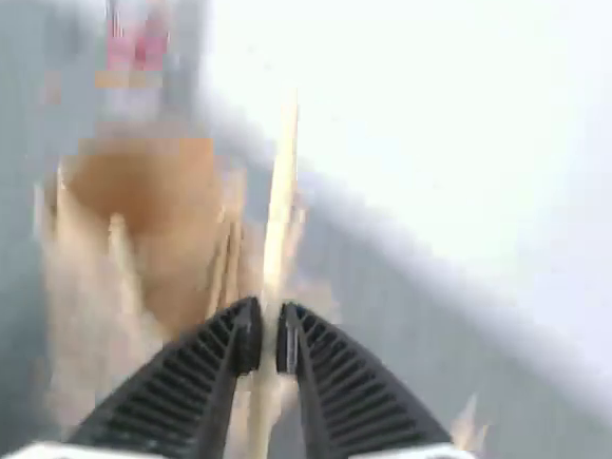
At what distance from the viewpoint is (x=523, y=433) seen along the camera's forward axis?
40.7cm

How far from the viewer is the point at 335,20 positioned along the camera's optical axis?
1.444ft

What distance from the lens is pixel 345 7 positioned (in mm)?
429

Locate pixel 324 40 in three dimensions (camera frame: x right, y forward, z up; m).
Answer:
(0.018, 0.454, 0.180)

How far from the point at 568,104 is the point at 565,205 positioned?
87 millimetres

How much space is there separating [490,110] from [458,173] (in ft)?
0.214

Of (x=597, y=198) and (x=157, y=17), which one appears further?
(x=157, y=17)

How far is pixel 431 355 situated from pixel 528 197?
16.4 centimetres

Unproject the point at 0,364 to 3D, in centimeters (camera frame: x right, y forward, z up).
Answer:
(-20.7, 32.2, -9.2)

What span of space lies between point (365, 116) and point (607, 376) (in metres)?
0.342

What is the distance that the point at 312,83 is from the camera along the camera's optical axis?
482 millimetres

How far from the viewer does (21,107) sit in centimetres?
51.2

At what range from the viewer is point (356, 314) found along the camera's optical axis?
44.3cm

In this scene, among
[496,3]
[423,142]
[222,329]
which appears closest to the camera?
[222,329]

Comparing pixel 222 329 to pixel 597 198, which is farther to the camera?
pixel 597 198

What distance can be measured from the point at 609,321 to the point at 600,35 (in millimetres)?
253

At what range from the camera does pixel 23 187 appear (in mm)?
436

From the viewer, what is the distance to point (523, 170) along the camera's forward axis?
1.386ft

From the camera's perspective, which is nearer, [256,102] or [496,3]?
[496,3]

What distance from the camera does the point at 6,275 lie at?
0.369 metres

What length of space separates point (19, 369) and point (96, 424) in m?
0.296

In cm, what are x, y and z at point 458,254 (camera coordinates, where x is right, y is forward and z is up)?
(15.5, 49.4, -2.6)

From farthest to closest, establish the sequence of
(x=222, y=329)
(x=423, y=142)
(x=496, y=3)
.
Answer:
(x=423, y=142) > (x=496, y=3) > (x=222, y=329)
